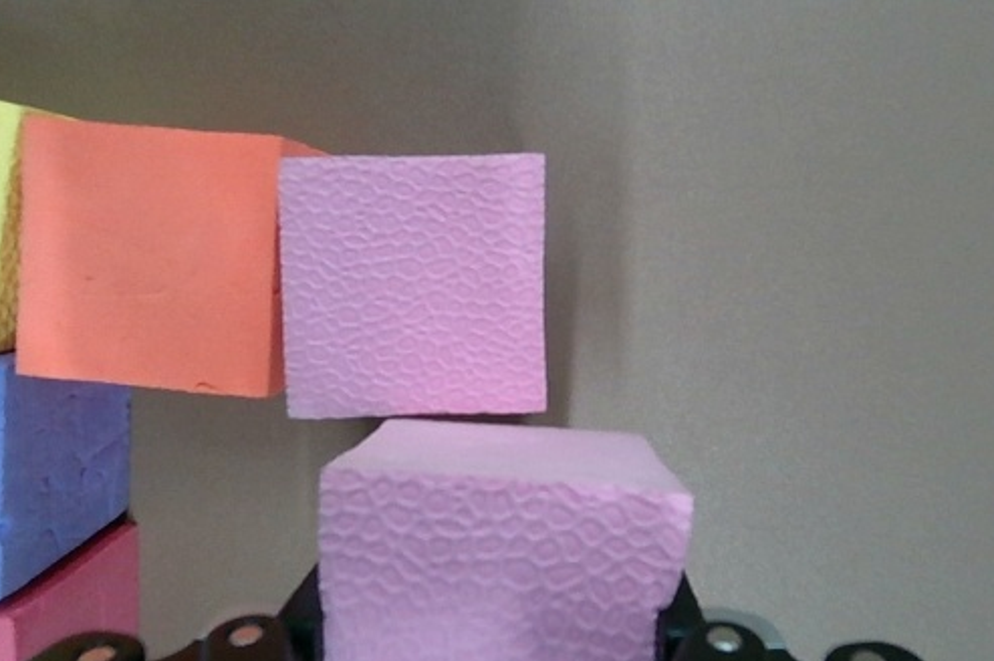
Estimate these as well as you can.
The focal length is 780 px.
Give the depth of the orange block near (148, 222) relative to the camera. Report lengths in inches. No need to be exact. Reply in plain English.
Measured from the camera, the orange block near (148, 222) is 7 in away.
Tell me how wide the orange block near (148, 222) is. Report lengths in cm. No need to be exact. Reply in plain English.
To grasp the orange block near (148, 222), the gripper must open about 6 cm.
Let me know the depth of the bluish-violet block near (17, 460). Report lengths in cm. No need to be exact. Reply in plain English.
The bluish-violet block near (17, 460) appears at a camera distance of 18 cm.
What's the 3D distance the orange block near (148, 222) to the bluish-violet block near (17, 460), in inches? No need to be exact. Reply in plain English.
Between the orange block near (148, 222) and the bluish-violet block near (17, 460), the distance is 3 in.
